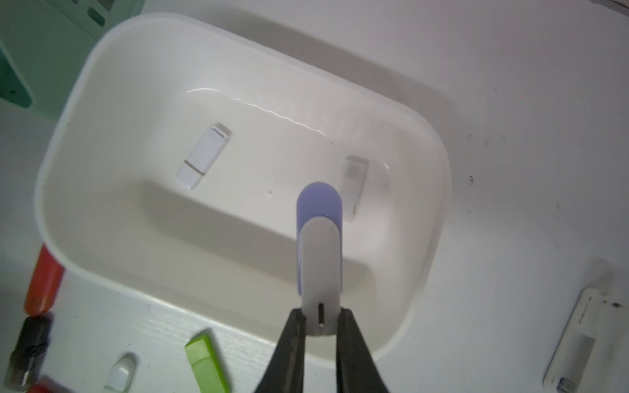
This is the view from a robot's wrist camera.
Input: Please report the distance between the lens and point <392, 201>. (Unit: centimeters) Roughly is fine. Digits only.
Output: 21
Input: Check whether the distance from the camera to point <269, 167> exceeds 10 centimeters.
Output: Yes.
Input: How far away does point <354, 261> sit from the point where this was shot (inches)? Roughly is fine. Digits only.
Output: 8
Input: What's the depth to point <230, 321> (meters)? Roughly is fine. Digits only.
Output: 0.15
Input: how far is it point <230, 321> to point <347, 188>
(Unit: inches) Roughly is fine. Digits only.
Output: 5
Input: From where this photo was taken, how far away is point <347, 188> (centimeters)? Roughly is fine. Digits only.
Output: 21
